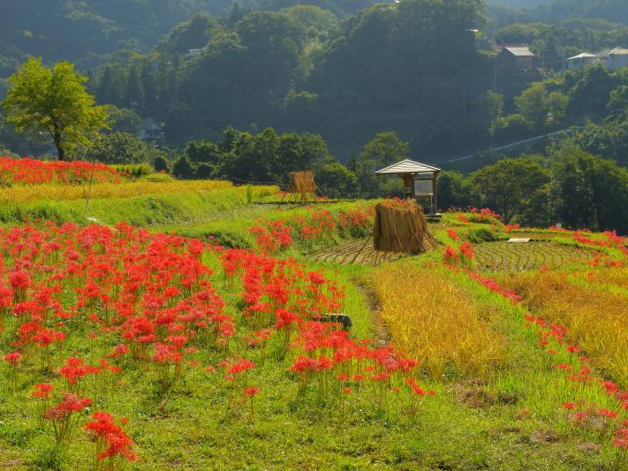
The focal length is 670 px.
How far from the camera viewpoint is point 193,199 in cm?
2671

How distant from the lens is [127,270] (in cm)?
1114

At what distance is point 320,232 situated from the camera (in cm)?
2391

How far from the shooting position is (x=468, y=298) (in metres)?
13.9

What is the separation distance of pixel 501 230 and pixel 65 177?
18725 mm

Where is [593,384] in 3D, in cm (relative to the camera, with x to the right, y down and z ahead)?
(355, 190, 856)

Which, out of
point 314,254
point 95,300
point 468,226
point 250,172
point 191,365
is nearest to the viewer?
point 191,365

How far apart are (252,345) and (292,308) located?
5.22 ft

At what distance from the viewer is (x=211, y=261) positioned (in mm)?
14600

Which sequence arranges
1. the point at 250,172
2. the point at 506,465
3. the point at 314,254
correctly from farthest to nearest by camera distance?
1. the point at 250,172
2. the point at 314,254
3. the point at 506,465

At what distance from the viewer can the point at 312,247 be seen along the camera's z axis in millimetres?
22534

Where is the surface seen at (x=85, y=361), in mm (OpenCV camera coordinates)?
(-2899, 1601, 8399)

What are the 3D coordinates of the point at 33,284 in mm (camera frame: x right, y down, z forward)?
(-4418, 778, 10409)

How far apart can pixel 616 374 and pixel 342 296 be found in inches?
181

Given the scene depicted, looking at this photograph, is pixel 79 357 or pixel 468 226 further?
pixel 468 226

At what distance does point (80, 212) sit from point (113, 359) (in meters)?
11.2

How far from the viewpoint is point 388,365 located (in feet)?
24.9

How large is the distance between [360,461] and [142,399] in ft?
8.80

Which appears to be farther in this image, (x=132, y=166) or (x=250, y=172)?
(x=250, y=172)

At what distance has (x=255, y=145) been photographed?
2329 inches

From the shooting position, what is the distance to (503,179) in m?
63.4

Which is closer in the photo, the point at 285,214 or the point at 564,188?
the point at 285,214

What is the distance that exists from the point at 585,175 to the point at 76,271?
2197 inches
